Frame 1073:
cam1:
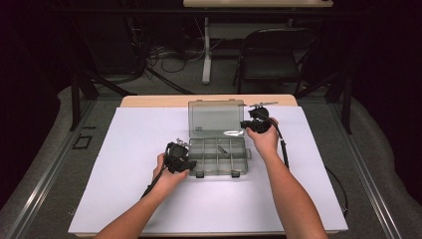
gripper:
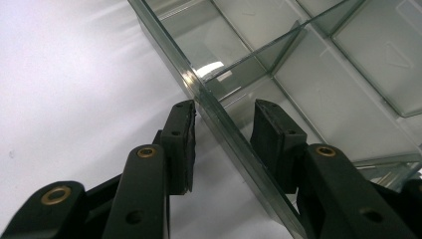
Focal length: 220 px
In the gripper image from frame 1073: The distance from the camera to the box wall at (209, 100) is 72 millimeters.
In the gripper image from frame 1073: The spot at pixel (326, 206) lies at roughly 52 millimeters from the camera.
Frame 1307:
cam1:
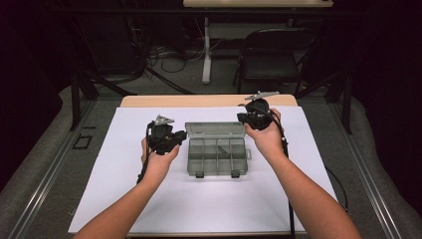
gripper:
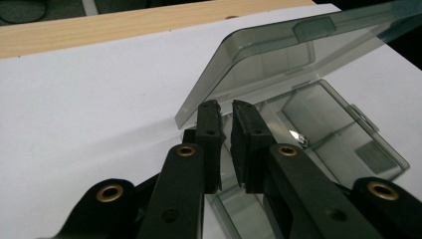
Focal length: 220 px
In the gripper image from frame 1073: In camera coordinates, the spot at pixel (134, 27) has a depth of 125 millimeters.
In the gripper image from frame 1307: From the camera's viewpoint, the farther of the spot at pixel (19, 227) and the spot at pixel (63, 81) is the spot at pixel (63, 81).
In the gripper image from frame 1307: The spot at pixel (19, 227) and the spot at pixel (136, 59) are 216 millimeters apart.
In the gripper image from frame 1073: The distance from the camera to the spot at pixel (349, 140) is 97 millimeters.
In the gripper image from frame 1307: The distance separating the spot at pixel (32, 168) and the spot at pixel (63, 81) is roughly 109 millimeters.
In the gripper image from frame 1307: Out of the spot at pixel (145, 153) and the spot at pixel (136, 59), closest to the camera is the spot at pixel (145, 153).
